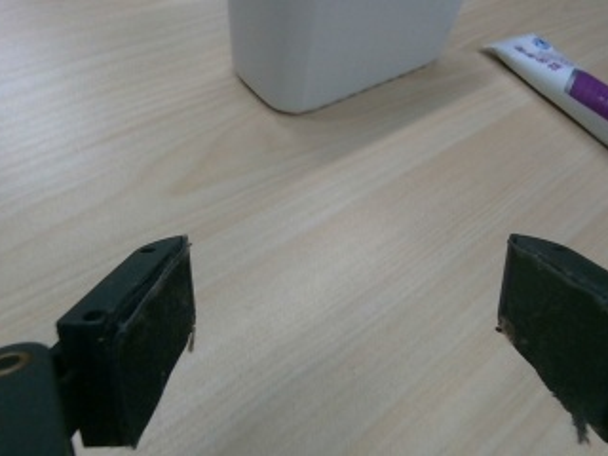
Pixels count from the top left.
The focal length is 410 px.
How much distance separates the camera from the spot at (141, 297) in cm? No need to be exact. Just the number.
7
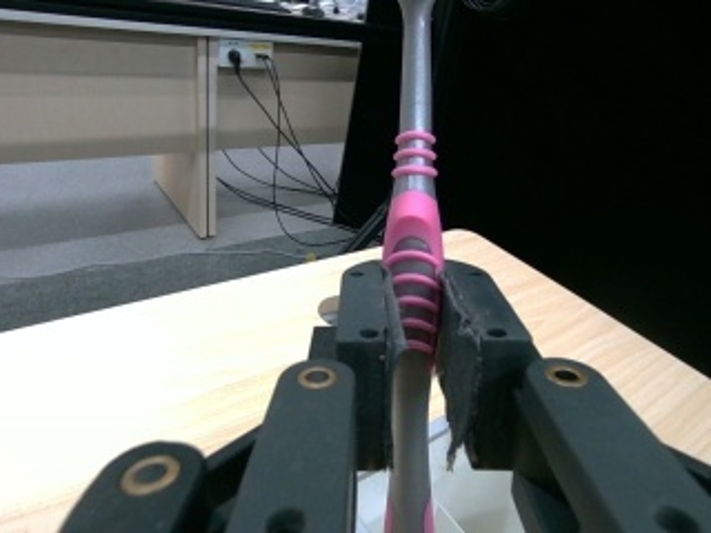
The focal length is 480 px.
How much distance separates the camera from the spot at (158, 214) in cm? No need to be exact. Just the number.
180
